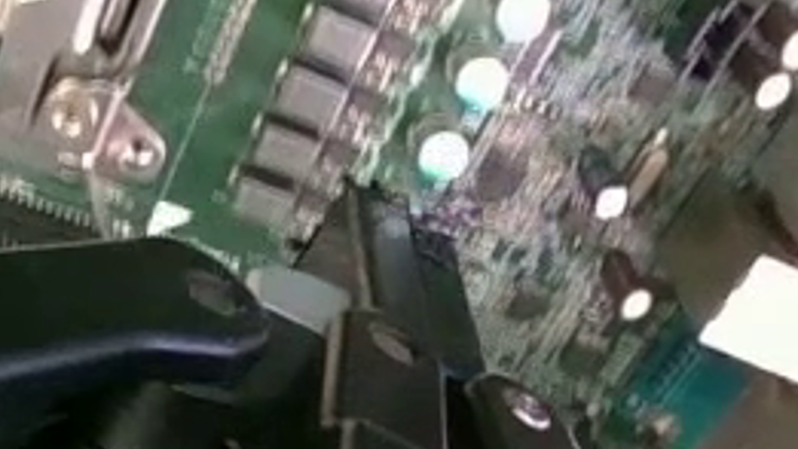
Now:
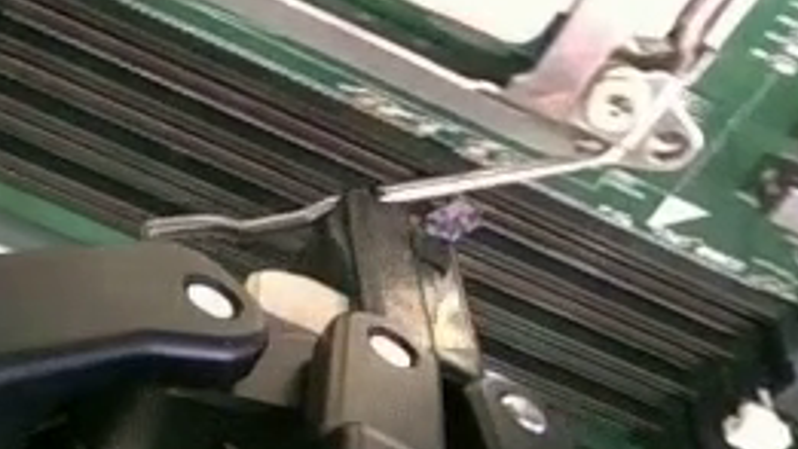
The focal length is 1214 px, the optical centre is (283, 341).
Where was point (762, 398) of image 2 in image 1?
hidden
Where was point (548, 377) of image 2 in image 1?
hidden
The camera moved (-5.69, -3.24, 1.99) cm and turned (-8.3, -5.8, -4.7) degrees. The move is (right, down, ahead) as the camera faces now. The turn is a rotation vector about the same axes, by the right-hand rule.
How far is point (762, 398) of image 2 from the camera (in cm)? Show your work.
Same point in image 1: hidden, so can't triangulate
Depth by eye ≈ 19.0 cm
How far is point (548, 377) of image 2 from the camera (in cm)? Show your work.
Same point in image 1: hidden, so can't triangulate
Depth by eye ≈ 21.2 cm
